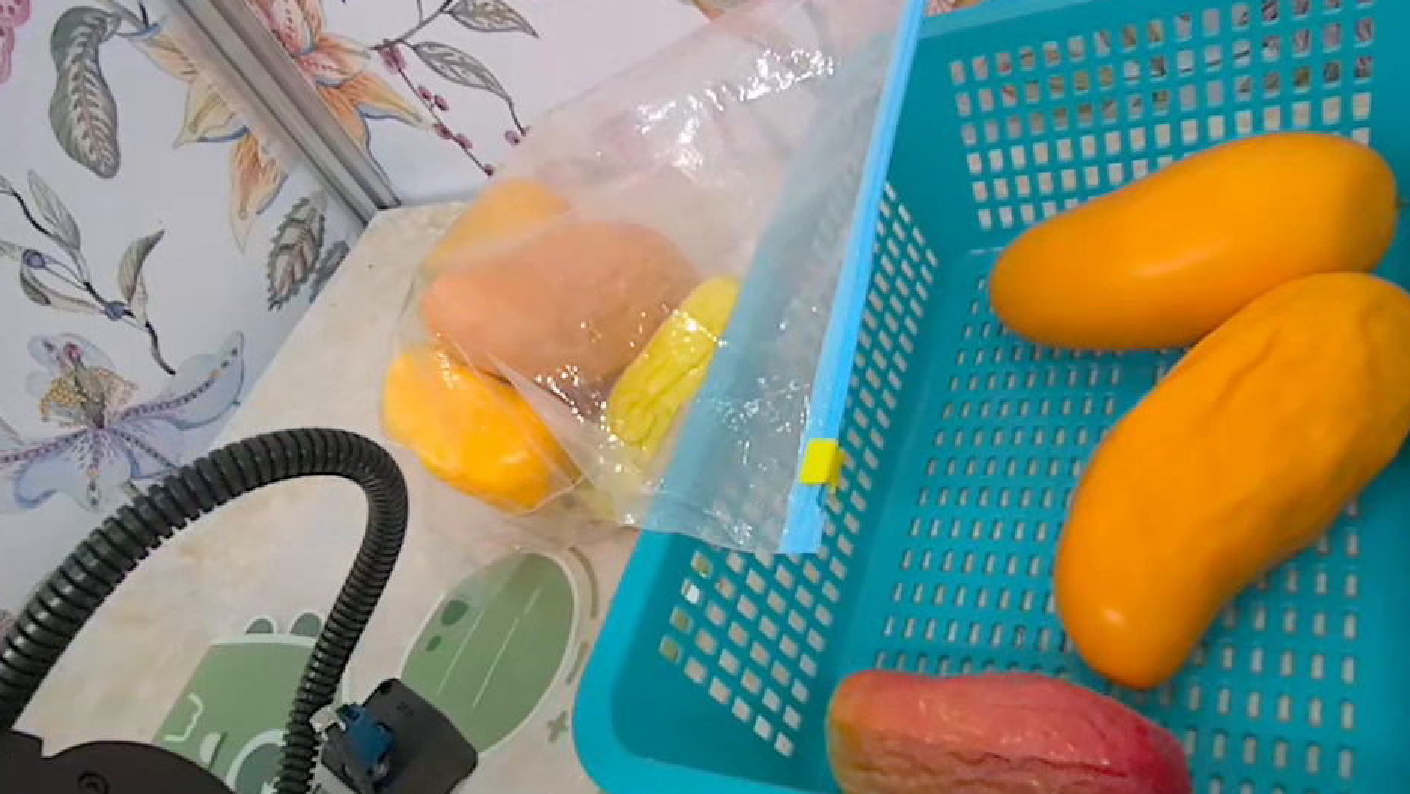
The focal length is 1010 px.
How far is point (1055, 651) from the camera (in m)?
0.374
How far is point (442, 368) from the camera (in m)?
0.434
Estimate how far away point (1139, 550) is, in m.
0.330
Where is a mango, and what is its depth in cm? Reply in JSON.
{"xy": [1004, 749], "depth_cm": 31.4}
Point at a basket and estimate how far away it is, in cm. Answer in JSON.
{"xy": [1406, 717], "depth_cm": 31.1}
